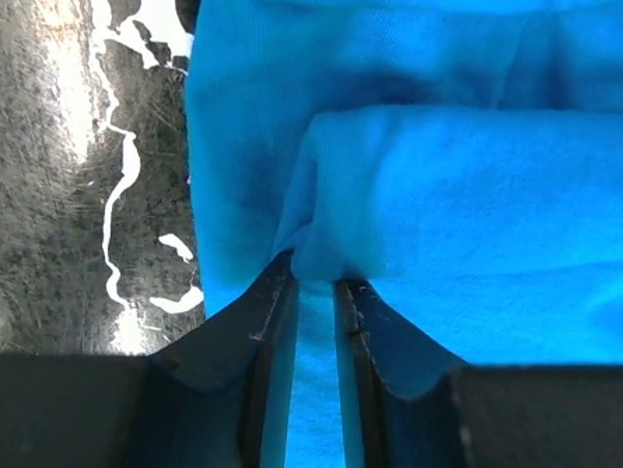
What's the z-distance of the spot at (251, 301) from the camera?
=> 4.3 inches.
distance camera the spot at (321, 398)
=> 6.3 inches.
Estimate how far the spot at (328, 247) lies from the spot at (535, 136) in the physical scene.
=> 2.1 inches.
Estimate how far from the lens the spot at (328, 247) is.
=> 4.9 inches.
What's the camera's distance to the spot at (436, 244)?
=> 4.9 inches.
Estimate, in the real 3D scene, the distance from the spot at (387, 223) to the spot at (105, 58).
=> 2.8 inches.
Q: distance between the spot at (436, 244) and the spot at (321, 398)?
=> 2.4 inches.
